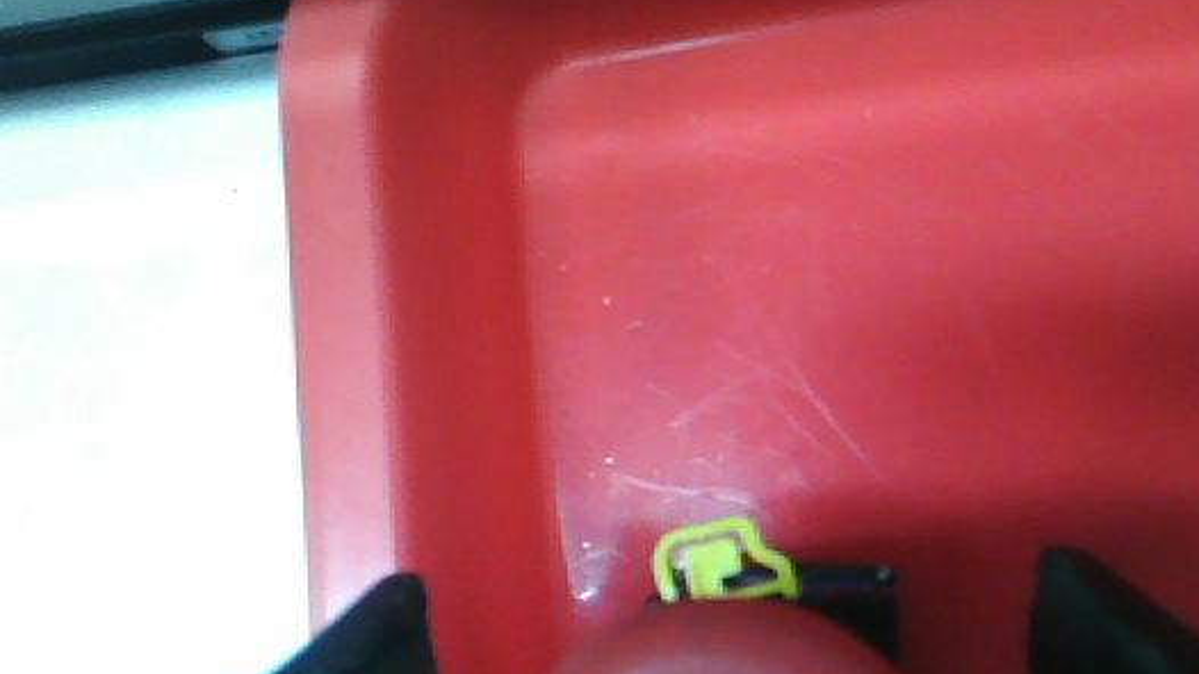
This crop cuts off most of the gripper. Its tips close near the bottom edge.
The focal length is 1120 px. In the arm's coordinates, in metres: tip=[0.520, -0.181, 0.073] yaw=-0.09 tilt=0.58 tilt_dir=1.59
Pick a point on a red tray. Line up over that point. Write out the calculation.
Red tray: pixel (940, 199)
Where the gripper would land: (751, 650)
Offset right in the picture ≈ 0.027 m
Offset up in the picture ≈ 0.064 m
Picture right, in the arm's axes = (cos(yaw), sin(yaw)) = (cos(-0.09), sin(-0.09)) = (0.996, -0.090)
Picture up, in the arm's axes = (-sin(yaw), cos(yaw)) = (0.090, 0.996)
Move = offset right × picture right + offset up × picture up = 0.027 × (0.996, -0.090) + 0.064 × (0.090, 0.996) = (0.033, 0.061) m
New position = tip + move = (0.520, -0.181) + (0.033, 0.061) = (0.553, -0.120) m
Length of the move = √(0.033² + 0.061²) = 0.069 m
Lined up to begin with (within 0.02 m)? 0.069 ≥ 0.02, so no
